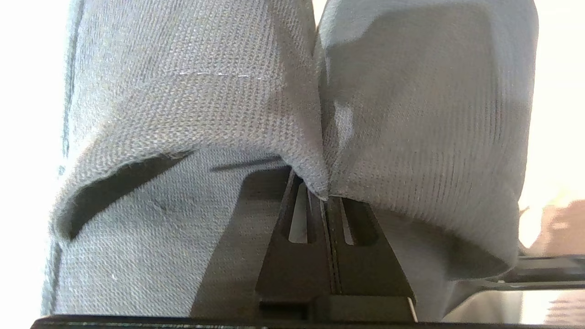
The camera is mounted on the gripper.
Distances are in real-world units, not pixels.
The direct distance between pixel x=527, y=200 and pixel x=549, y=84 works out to 9 inches.
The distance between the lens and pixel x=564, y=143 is 23 inches.
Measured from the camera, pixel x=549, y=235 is 25 inches away.
